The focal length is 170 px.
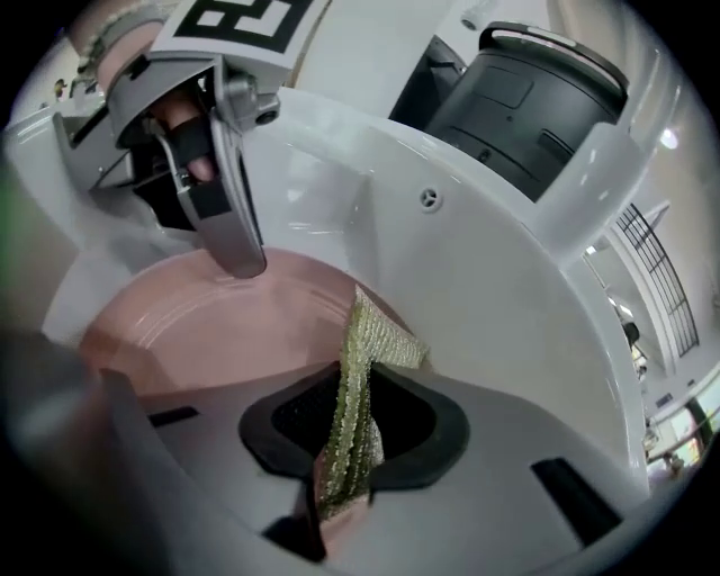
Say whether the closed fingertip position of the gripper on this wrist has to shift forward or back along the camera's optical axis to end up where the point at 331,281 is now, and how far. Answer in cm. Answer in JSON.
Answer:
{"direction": "forward", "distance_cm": 5.3}

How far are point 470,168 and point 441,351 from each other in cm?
22.4

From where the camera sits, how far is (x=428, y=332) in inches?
5.53

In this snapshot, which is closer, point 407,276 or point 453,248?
point 453,248

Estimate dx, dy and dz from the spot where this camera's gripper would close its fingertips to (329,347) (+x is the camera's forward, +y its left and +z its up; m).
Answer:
(0.034, 0.019, -0.005)

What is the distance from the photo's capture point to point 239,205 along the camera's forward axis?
78 millimetres

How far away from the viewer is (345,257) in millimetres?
211

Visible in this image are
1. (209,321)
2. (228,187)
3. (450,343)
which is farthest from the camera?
(450,343)

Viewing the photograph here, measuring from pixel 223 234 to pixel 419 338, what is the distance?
6.76 inches

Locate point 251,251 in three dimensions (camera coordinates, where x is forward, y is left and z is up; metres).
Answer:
(0.103, 0.072, 0.020)

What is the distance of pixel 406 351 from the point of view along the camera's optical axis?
0.130m

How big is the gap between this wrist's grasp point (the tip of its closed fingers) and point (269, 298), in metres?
0.083

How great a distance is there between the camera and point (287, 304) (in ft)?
0.463

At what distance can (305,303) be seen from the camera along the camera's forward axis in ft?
0.492

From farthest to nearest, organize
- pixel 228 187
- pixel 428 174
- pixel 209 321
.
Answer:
pixel 428 174 > pixel 209 321 > pixel 228 187

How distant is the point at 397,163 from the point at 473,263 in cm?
14.2

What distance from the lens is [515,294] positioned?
8.9 cm

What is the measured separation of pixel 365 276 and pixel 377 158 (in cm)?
15.8

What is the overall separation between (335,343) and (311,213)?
0.159m

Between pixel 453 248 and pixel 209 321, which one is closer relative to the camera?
pixel 209 321

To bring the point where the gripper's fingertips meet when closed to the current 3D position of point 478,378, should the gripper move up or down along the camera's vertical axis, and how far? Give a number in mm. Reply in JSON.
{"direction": "down", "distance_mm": 27}

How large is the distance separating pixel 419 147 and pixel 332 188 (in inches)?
4.65

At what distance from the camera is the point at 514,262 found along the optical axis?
9.1cm

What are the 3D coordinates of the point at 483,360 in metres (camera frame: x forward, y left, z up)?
(0.101, -0.091, -0.059)

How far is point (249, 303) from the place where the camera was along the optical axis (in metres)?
0.123

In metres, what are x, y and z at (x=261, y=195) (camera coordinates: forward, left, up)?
(0.162, 0.108, 0.095)

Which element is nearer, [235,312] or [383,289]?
[235,312]
